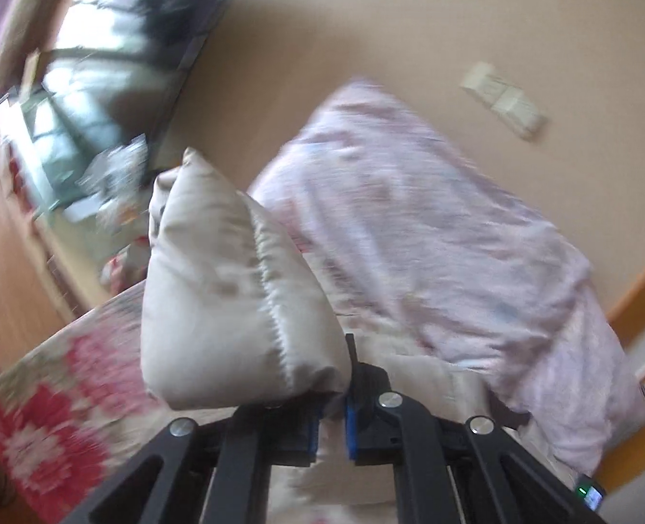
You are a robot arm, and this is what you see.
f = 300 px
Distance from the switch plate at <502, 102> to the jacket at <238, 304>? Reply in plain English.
Just about 26.6 inches.
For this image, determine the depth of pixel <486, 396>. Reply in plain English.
16.4 inches or so.
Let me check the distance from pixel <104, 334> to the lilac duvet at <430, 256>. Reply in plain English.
Somewhere around 18.9 inches.
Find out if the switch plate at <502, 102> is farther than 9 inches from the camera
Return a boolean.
True
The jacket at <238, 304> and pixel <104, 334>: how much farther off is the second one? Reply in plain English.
Pixel <104, 334> is farther by 5.0 inches.
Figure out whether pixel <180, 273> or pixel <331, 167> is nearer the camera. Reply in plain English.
Pixel <180, 273> is the nearer one.
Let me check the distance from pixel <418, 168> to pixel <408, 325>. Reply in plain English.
Estimated: 10.8 inches.
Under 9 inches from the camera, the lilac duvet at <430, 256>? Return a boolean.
False
